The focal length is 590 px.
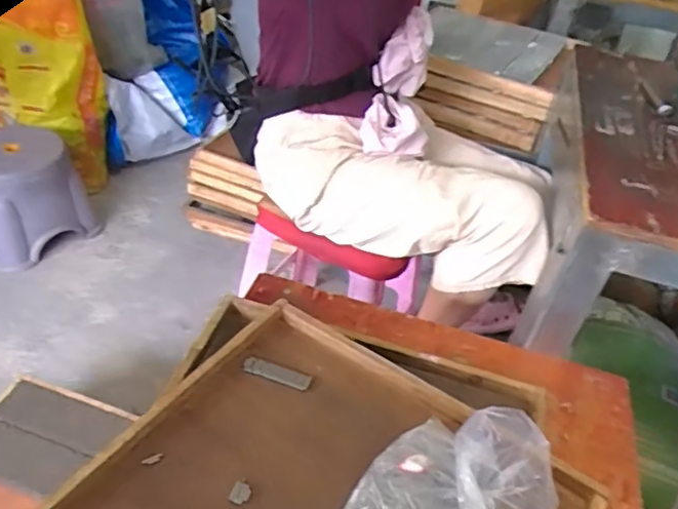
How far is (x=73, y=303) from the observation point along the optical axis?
1.44 m

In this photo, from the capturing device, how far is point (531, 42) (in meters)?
1.44

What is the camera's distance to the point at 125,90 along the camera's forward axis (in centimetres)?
175.6

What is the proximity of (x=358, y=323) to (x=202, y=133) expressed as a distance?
4.433 feet

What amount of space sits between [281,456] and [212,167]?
1.11m

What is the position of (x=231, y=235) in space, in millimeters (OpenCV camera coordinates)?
(-303, -53, 1654)

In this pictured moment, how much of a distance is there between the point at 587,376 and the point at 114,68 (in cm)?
160.2

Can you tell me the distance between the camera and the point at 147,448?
56.5 cm

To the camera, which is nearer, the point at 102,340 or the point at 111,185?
the point at 102,340

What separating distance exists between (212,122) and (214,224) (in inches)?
14.40

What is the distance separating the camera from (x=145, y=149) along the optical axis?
187.5 centimetres

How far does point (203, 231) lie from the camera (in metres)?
1.68

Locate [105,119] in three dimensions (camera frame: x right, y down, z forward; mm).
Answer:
(-670, -386, 1680)

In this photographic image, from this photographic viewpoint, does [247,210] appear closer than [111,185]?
Yes

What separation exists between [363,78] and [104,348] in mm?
827

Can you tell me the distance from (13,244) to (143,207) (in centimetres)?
36.4

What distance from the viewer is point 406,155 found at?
39.04 inches

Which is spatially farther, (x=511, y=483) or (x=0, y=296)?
(x=0, y=296)

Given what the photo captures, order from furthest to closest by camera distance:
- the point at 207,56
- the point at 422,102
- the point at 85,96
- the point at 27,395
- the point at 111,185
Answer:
the point at 111,185 > the point at 85,96 > the point at 422,102 > the point at 27,395 > the point at 207,56

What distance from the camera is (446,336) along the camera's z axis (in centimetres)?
78.4

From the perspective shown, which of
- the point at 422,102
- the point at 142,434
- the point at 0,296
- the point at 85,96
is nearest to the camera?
the point at 142,434

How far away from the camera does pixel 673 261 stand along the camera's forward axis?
0.66 metres

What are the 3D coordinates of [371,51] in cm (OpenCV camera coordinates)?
(5.6, -34.7, 101.6)
